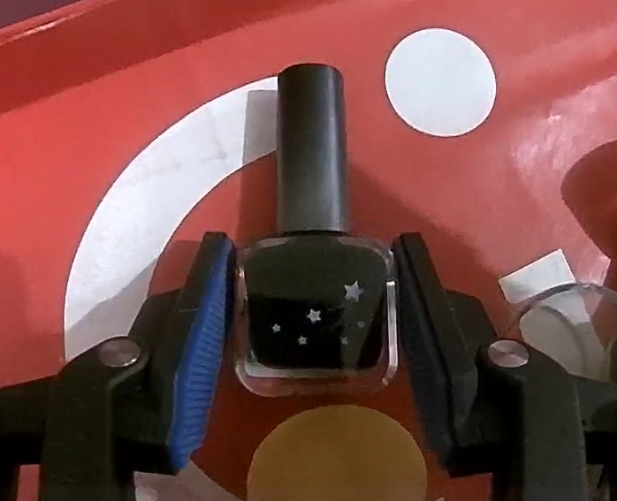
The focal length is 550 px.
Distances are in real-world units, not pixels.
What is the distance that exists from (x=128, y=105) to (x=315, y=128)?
0.05 meters

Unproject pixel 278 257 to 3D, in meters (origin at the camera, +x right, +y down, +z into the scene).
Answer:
(-0.006, 0.002, 0.111)

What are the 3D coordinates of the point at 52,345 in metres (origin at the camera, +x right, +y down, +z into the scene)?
(-0.063, 0.027, 0.125)

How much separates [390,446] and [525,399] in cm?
4.7

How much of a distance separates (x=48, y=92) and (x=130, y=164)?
31mm

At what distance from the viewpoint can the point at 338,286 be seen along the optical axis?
111mm

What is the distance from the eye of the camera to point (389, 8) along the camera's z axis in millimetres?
141

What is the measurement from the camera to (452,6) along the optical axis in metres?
0.14

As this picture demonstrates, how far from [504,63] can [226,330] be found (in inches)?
4.13

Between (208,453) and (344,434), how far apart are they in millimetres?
36

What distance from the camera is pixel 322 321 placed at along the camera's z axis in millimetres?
110

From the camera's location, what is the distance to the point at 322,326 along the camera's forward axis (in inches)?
4.34

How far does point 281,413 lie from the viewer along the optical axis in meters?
0.13

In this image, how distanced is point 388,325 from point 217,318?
0.114 feet

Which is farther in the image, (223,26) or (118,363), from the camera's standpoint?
(223,26)

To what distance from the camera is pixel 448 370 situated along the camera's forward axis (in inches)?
3.15

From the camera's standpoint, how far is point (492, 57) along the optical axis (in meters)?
0.14

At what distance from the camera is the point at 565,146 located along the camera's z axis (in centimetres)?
14.2

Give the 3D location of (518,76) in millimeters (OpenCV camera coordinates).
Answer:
(61, -48, 143)

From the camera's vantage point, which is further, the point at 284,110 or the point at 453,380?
the point at 284,110

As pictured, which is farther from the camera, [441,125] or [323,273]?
[441,125]

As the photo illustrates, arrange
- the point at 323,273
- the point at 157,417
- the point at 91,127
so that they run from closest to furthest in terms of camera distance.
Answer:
the point at 157,417 → the point at 323,273 → the point at 91,127

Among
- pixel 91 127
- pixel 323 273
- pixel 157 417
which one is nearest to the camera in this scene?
pixel 157 417
